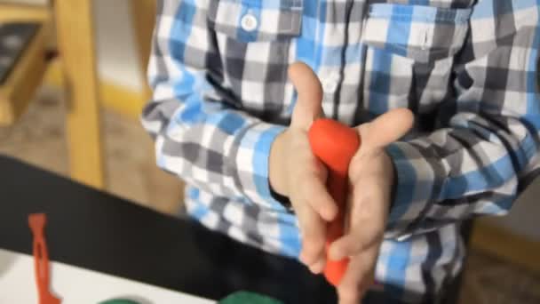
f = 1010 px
Give the depth of the sleeve cuff seen at (409, 189) relative to the camera. (Unit: mm) Number only. Answer: 701
